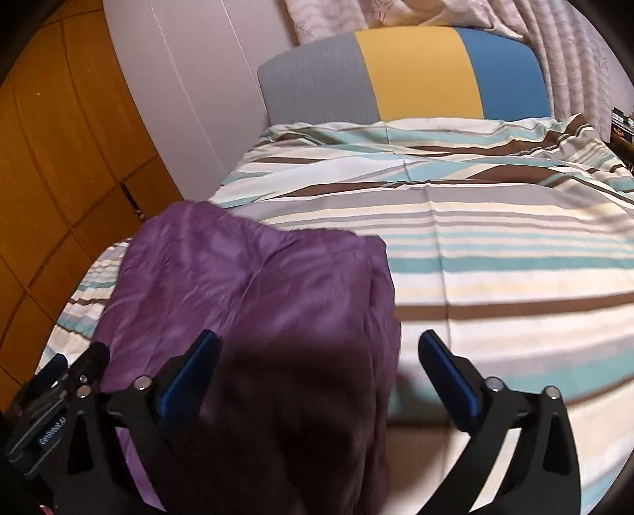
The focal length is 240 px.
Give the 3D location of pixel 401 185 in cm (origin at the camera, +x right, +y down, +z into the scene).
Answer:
(12.1, -11.3, 32.0)

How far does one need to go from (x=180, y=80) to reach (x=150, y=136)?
455 mm

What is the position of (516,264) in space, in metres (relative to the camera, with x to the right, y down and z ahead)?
(0.190, 0.000, 0.174)

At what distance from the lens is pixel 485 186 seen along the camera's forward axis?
26.7 cm

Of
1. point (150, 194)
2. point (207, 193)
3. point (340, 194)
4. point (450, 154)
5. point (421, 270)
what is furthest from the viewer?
point (207, 193)

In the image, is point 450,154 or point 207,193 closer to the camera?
point 450,154

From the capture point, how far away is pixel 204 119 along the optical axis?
41.39 inches

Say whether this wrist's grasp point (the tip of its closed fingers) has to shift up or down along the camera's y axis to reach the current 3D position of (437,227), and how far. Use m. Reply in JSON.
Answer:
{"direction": "up", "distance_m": 0.077}

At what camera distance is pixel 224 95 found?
3.113ft

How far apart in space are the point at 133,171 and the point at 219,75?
740 mm

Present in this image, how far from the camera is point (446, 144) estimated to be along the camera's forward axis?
59.2cm

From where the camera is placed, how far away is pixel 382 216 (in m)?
0.27

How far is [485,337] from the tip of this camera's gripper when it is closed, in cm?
12.7

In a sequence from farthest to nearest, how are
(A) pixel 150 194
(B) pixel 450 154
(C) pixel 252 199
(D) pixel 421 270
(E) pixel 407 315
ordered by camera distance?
(A) pixel 150 194
(B) pixel 450 154
(C) pixel 252 199
(D) pixel 421 270
(E) pixel 407 315

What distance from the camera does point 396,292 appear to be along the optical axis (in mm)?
197

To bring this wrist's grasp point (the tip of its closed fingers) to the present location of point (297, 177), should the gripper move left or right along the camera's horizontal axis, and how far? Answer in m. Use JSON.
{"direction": "left", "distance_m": 0.037}

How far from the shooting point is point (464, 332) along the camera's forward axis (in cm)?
15.5

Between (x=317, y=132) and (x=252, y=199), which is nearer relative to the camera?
(x=252, y=199)

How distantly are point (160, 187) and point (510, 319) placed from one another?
66.86 inches

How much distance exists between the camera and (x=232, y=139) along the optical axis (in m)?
1.13

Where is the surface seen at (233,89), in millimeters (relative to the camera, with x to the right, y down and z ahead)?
(-410, -870, 927)

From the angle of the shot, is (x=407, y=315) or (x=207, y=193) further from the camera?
(x=207, y=193)

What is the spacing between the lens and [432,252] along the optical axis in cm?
21.8

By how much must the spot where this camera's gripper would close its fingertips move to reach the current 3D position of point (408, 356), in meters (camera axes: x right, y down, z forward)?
(0.064, 0.028, 0.027)

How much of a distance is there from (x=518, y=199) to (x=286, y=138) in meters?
0.68

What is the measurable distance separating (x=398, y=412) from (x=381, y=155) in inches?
17.10

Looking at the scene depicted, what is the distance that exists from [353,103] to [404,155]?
0.41m
